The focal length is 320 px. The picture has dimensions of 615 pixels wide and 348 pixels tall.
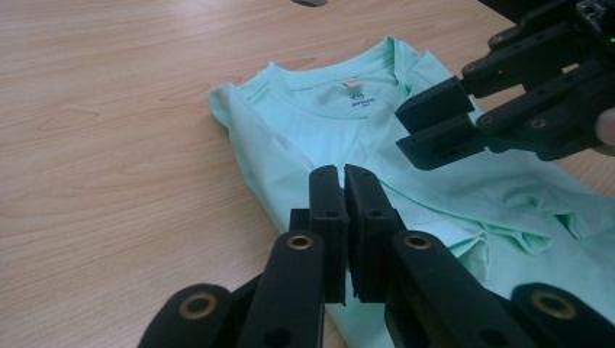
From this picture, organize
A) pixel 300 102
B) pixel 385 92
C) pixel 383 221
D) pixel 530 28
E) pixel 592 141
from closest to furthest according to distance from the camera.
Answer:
pixel 383 221
pixel 592 141
pixel 530 28
pixel 300 102
pixel 385 92

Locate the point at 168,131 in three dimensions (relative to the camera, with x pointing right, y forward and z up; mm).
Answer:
(-88, 200, 27)

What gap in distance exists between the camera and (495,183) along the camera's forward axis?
0.216 m

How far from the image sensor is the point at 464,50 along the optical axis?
13.31 inches

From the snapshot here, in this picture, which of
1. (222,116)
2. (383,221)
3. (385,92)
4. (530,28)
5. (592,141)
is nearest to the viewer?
(383,221)

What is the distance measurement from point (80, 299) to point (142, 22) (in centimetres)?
22.5

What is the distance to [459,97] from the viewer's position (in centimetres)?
17.3

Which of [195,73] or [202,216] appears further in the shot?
[195,73]

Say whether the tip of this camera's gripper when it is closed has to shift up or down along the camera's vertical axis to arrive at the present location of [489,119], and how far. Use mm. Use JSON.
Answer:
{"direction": "up", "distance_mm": 34}

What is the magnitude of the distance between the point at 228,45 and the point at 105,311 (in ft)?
0.701

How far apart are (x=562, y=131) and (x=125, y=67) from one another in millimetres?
263

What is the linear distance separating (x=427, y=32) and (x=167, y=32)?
0.874 feet

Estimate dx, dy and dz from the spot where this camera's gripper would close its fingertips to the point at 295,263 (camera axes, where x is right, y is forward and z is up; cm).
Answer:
(-1.2, -4.8, -1.1)

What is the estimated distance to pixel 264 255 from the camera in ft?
0.534

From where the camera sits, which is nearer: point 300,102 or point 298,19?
point 300,102

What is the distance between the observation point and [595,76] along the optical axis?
12.5 centimetres

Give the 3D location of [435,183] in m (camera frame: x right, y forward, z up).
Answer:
(0.085, 0.209, -0.006)

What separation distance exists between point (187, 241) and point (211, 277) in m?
0.023

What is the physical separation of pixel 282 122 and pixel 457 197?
0.416ft

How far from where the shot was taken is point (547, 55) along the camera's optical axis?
0.514 ft

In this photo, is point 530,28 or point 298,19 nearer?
point 530,28

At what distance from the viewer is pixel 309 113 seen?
9.00 inches

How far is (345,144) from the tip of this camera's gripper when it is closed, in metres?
0.110

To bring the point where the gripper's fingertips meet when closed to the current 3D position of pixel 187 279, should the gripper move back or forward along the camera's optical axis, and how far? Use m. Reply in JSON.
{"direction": "forward", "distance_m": 0.036}

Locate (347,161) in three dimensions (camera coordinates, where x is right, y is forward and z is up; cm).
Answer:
(2.6, 20.9, 0.8)

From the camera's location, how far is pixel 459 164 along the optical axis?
0.222 metres

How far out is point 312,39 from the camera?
0.295m
